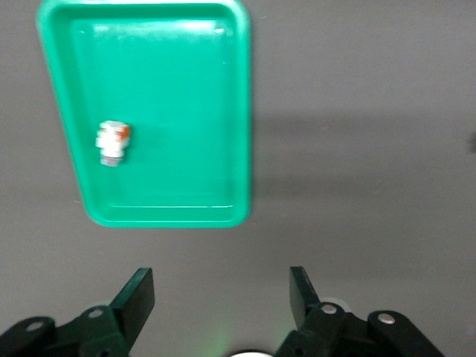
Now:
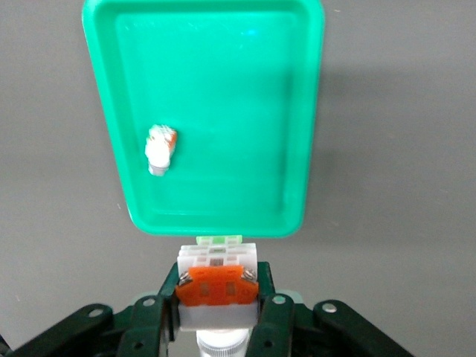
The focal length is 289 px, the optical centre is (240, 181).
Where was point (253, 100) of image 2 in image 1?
[197, 97]
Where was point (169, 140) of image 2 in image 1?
[121, 133]
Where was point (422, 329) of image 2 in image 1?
hidden
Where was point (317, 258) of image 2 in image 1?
[270, 252]
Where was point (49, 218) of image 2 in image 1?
[8, 216]
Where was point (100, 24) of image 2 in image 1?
[54, 27]
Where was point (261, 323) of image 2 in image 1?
on the gripper
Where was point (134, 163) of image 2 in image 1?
[90, 157]
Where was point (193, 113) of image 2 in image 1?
[144, 109]
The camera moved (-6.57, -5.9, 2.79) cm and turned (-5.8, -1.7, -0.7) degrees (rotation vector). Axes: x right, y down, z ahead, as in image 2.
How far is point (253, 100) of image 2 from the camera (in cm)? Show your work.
Match in image 1: (197, 97)
Lens distortion: small
Corrected for the turn = (197, 97) rotated by (5.8, 1.7, 0.7) degrees = (206, 64)
Disparity in x = 206 − 253 = -47 px
Pixels from centre = 206 − 240 = -34 px
Depth = (focal length × move right − pixels from centre × move ahead) / disparity = (289 × (-6.57) − (-34) × 2.79) / (-47) = (-1898.73 − (-94.86)) / (-47) = -1803.87 / (-47) = 38.4 cm
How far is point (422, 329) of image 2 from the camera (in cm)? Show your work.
Match in image 1: hidden, so can't triangulate
Estimated depth ≈ 58.9 cm
